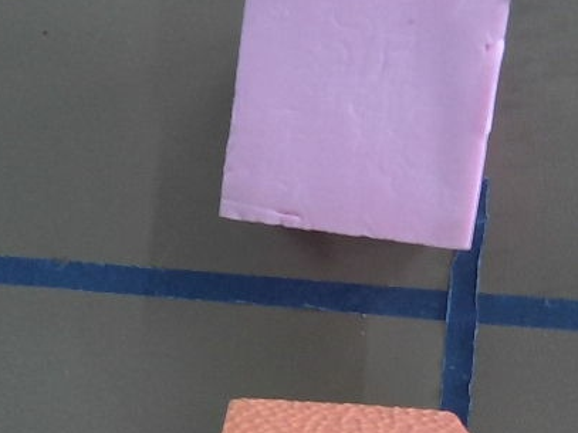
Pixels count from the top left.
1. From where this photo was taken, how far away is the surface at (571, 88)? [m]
0.19 metres
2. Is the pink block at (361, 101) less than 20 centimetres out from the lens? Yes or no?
yes
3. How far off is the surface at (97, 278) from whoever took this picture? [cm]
21 centimetres
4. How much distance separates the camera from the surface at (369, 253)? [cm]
20 centimetres
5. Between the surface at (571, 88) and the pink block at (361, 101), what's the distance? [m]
0.09 metres
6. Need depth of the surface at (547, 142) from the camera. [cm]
19 centimetres
